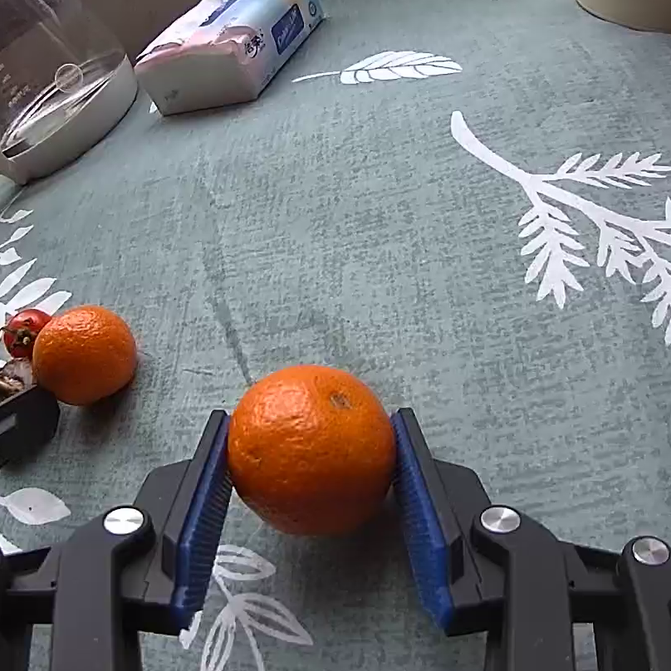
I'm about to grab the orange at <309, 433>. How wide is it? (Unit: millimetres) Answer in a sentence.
Edge to edge, the orange at <309, 433> spans 35 millimetres.
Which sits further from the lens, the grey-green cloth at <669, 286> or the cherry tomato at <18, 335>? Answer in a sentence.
Measured from the camera, the farther of the cherry tomato at <18, 335> and the grey-green cloth at <669, 286> is the cherry tomato.
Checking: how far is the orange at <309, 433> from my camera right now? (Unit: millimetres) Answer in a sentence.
The distance between the lens and the orange at <309, 433> is 98 millimetres.
